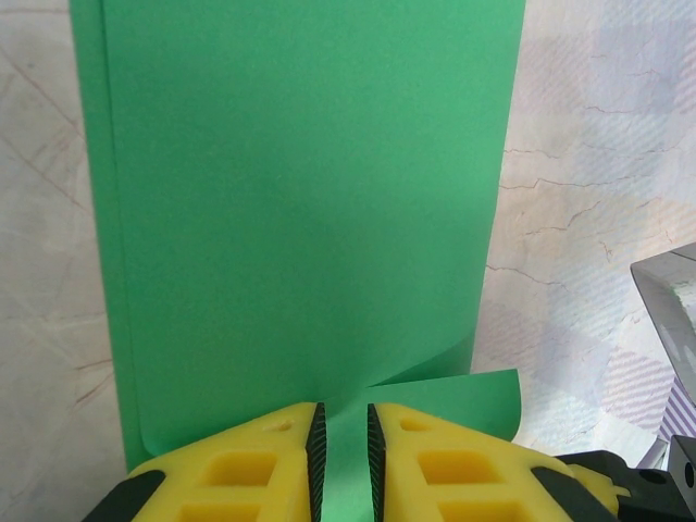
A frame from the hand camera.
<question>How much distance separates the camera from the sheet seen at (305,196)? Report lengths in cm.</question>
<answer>Close to 7.9 cm.</answer>
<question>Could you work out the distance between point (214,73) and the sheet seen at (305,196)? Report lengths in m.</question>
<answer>Approximately 0.026 m.</answer>
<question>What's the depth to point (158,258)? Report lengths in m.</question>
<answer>Somewhere near 0.064 m.</answer>
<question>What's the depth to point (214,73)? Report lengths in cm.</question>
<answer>It's 6.3 cm away.</answer>
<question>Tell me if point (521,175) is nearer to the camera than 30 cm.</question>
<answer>Yes.</answer>
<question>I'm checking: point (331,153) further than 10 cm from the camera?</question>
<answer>No.</answer>
